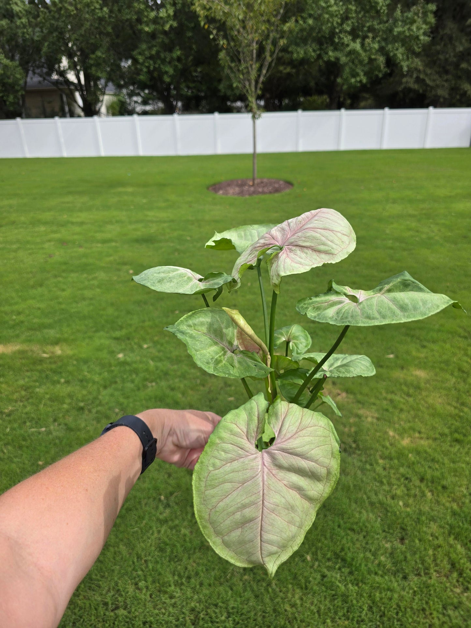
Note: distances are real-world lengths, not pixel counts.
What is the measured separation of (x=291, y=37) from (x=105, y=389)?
796 inches

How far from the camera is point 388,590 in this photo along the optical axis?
158 centimetres

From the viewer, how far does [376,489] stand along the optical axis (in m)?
2.01

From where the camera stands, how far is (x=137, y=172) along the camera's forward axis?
11.9 meters

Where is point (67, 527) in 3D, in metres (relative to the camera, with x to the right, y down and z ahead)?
(-0.30, 0.38, 0.71)

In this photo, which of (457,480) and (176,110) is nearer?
(457,480)

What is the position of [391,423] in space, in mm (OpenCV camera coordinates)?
(957, 668, 2430)

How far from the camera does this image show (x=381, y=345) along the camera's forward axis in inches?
128

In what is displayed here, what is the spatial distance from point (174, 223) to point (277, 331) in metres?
5.57

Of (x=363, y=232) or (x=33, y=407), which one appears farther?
(x=363, y=232)

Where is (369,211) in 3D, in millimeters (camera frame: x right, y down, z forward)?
(2281, -1752, 6781)

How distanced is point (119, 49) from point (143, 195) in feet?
57.9

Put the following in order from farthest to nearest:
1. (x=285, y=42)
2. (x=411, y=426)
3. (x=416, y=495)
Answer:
(x=285, y=42) → (x=411, y=426) → (x=416, y=495)

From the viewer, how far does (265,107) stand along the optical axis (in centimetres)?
2495

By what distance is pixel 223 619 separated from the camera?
4.98 ft

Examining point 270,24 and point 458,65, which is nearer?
point 270,24

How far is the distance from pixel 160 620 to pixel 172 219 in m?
6.02

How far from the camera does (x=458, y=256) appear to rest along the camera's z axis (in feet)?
15.8

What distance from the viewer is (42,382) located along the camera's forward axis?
289cm

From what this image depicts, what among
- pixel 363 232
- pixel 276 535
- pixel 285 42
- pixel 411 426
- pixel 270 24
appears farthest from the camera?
pixel 270 24

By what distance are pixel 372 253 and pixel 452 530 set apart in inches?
146

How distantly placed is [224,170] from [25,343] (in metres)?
9.48

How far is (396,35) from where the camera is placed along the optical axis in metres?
16.8
